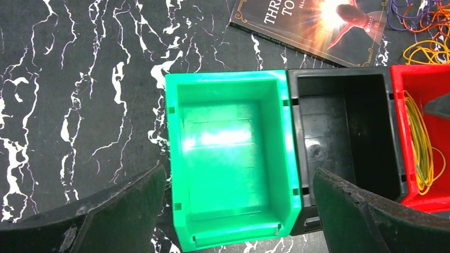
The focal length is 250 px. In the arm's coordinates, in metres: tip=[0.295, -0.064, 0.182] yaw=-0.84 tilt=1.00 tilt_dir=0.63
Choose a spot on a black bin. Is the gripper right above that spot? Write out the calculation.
Black bin: at (343, 105)
Where the gripper would land: (218, 170)
Gap right in the picture ~ 0.168 m
Gap up in the picture ~ 0.088 m
Picture right, in the arm's axes = (cos(yaw), sin(yaw)) = (cos(-0.84), sin(-0.84)) = (0.667, -0.745)
Picture up, in the arm's axes = (-sin(yaw), cos(yaw)) = (0.745, 0.667)
Move = gap right * picture right + gap up * picture up = 0.168 * (0.667, -0.745) + 0.088 * (0.745, 0.667) = (0.178, -0.066) m
New position = tip + move = (0.295, -0.064) + (0.178, -0.066) = (0.473, -0.130) m
Length of the move = sqrt(0.178**2 + (-0.066)**2) = 0.190 m
Lined up (within 0.02 m)? 0.190 >= 0.02, so no
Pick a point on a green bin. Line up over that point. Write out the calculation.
Green bin: at (237, 202)
Where the gripper would land: (218, 170)
Gap right in the picture ~ 0.025 m
Gap up in the picture ~ -0.038 m
Picture right, in the arm's axes = (cos(yaw), sin(yaw)) = (cos(-0.84), sin(-0.84)) = (0.667, -0.745)
Picture up, in the arm's axes = (-sin(yaw), cos(yaw)) = (0.745, 0.667)
Move = gap right * picture right + gap up * picture up = 0.025 * (0.667, -0.745) + (-0.038) * (0.745, 0.667) = (-0.012, -0.044) m
New position = tip + move = (0.295, -0.064) + (-0.012, -0.044) = (0.283, -0.108) m
Length of the move = sqrt((-0.012)**2 + (-0.044)**2) = 0.046 m
Lined up already (within 0.02 m)? 0.046 >= 0.02, so no
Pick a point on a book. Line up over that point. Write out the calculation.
Book: at (331, 29)
Where the gripper would land: (218, 170)
Gap right in the picture ~ 0.154 m
Gap up in the picture ~ 0.195 m
Picture right, in the arm's axes = (cos(yaw), sin(yaw)) = (cos(-0.84), sin(-0.84)) = (0.667, -0.745)
Picture up, in the arm's axes = (-sin(yaw), cos(yaw)) = (0.745, 0.667)
Move = gap right * picture right + gap up * picture up = 0.154 * (0.667, -0.745) + 0.195 * (0.745, 0.667) = (0.248, 0.015) m
New position = tip + move = (0.295, -0.064) + (0.248, 0.015) = (0.543, -0.049) m
Length of the move = sqrt(0.248**2 + 0.015**2) = 0.248 m
Lined up already (within 0.02 m)? 0.248 >= 0.02, so no
